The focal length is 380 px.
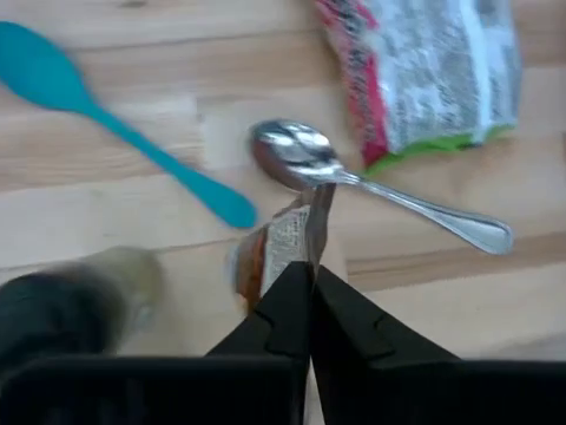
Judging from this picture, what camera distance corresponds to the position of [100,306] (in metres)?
0.130

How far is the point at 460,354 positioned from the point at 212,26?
261 mm

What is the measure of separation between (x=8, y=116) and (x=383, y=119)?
0.214 metres

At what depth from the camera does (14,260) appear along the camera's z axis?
0.219 metres

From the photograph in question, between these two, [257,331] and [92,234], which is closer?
[257,331]

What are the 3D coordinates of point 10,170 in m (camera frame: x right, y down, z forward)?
(-0.160, -0.024, 0.218)

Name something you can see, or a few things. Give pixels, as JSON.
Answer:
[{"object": "small brown packet", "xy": [275, 250]}]

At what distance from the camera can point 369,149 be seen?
21.3 centimetres

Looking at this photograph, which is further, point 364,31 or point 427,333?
point 427,333

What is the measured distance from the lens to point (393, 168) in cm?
24.6

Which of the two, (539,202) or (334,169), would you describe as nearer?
(334,169)

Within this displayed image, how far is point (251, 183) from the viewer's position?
0.235m

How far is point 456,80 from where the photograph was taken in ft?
0.683

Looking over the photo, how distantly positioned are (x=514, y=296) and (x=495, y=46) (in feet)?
0.518

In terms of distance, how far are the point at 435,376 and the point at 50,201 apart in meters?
0.239

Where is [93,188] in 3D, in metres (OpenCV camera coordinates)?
(-0.112, -0.014, 0.224)

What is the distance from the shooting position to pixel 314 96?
0.787ft

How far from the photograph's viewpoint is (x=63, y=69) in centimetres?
21.5
